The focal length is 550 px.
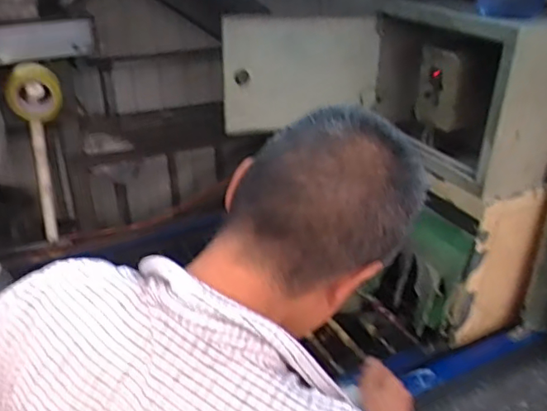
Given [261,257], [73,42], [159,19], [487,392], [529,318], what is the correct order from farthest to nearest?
[159,19] > [73,42] > [529,318] > [487,392] > [261,257]

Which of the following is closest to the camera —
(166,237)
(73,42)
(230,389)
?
(230,389)

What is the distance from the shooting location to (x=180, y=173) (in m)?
2.64

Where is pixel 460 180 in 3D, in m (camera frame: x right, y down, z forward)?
(0.406, -0.054, 1.182)

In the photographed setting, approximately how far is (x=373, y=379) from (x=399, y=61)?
81.5 cm

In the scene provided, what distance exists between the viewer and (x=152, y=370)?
0.47 m

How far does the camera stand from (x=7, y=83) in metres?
1.34

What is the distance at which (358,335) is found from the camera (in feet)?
4.44

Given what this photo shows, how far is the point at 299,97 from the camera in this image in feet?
4.52

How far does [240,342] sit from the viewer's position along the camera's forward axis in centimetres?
46.7

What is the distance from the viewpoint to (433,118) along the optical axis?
129.7 cm

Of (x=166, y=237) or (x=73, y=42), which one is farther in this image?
(x=166, y=237)

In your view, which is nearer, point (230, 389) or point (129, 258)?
point (230, 389)

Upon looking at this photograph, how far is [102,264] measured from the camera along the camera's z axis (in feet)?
1.90

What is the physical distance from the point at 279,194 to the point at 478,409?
2.411 ft

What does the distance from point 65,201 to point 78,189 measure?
5.3cm

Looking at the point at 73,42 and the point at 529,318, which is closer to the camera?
the point at 529,318

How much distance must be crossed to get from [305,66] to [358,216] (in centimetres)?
93.1

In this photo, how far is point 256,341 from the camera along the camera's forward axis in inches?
18.50

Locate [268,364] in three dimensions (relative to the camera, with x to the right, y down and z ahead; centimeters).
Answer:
(-0.5, 13.8, 47.3)

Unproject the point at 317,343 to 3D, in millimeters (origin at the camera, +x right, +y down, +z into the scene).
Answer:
(105, 327, 1286)

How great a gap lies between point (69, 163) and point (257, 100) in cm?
67.3

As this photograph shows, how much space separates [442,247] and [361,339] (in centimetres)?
30.6
